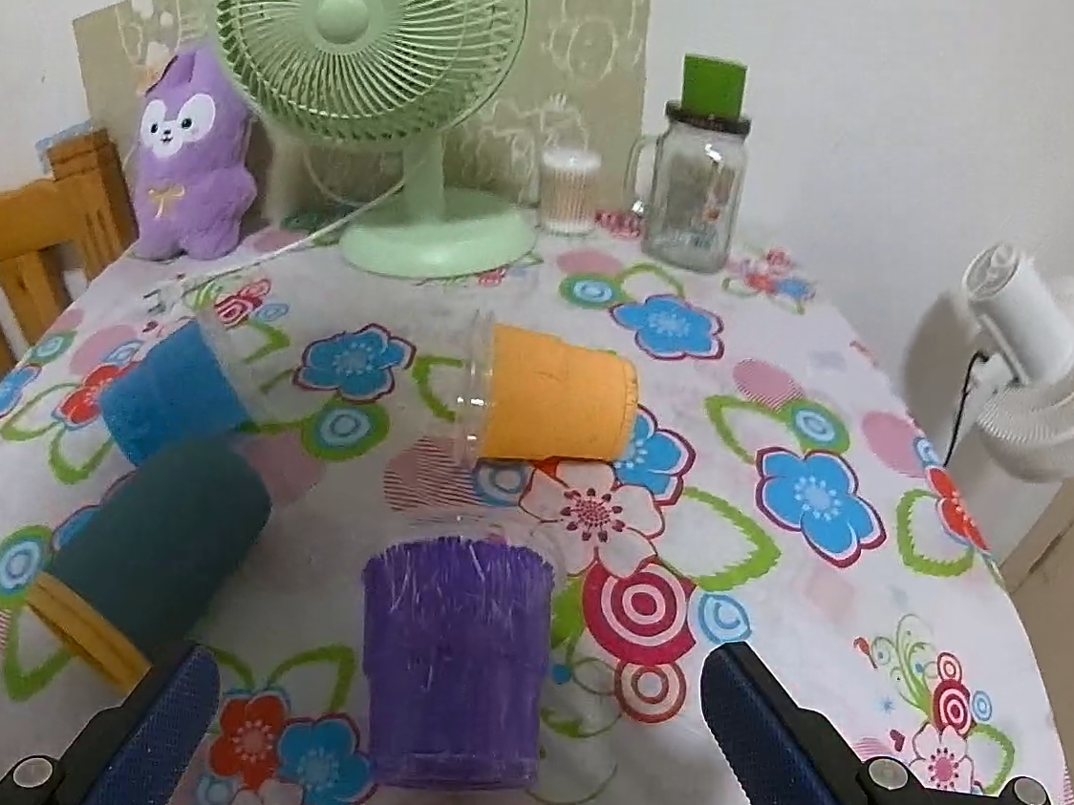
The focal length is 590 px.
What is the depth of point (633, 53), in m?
0.44
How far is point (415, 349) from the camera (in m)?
0.37
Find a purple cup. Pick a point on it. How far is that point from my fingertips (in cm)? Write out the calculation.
Where the fingertips would meet: pixel (463, 641), depth ≈ 12.9 cm
Purple cup: pixel (455, 612), depth ≈ 16.8 cm
Ahead = object depth - fingertip depth = 16.8 - 12.9 = 3.9 cm
Right of the fingertips ≈ -0.2 cm
Down from the fingertips ≈ 0.2 cm
Straight-line distance = sqrt(ahead^2 + right^2 + down^2) = sqrt(3.9^2 + (-0.2)^2 + 0.2^2) = 3.9 cm
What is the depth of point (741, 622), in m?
0.23
